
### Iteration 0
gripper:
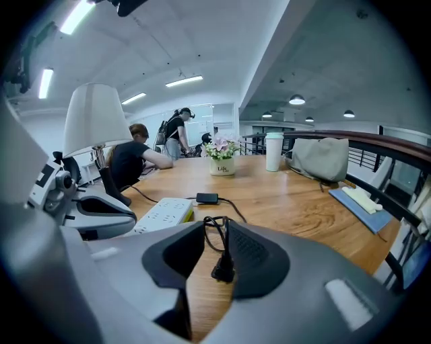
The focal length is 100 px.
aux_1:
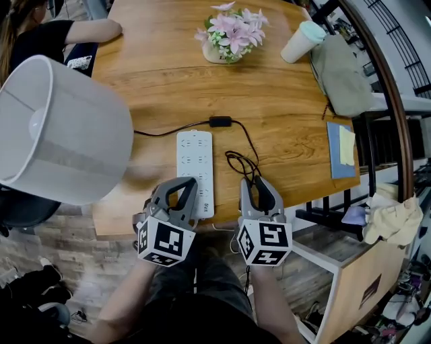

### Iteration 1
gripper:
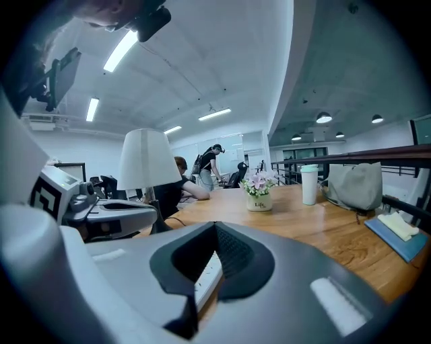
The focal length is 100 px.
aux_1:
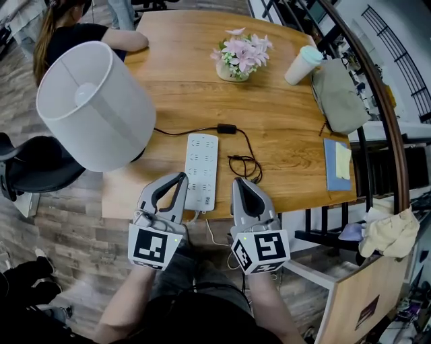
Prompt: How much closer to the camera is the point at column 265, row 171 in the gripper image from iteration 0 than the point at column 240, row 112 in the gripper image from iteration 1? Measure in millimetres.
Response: 3551

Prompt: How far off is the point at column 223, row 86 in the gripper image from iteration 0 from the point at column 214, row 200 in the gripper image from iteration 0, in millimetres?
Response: 4567

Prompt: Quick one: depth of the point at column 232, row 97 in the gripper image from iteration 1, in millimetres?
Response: 3357

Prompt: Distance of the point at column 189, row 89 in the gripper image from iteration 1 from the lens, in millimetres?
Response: 2807

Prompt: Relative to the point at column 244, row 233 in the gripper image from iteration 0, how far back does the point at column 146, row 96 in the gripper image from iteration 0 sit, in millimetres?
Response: 3215

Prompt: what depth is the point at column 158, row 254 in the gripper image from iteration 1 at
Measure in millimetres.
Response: 42

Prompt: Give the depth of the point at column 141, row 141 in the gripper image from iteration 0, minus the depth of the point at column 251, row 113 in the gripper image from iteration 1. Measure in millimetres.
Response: -3152

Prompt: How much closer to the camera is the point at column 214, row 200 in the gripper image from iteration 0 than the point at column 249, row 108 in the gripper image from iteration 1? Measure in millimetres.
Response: 3611

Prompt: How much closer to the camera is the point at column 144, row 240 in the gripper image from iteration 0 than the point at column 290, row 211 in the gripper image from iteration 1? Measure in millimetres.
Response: 321

